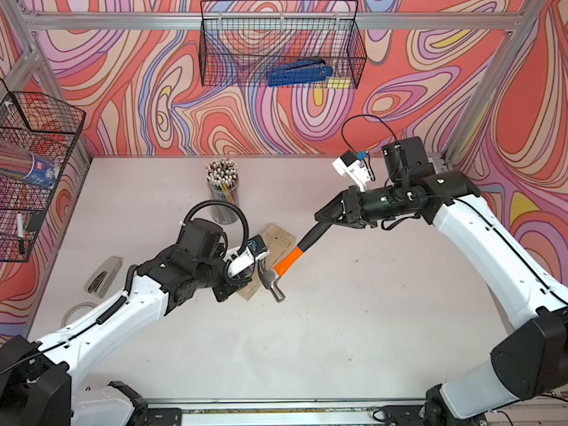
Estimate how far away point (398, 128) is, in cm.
119.5
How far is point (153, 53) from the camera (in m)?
0.997
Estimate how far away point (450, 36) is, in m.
0.972
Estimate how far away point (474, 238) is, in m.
0.507
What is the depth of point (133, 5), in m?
0.908
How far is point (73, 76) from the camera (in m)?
1.032
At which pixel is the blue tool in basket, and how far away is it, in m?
(296, 71), 0.837 m
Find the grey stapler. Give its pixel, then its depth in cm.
(99, 280), 92.6 cm
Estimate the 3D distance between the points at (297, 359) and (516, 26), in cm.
94.3
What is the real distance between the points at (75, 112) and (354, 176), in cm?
62.9
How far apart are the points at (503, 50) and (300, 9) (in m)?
0.541
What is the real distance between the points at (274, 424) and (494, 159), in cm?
88.6
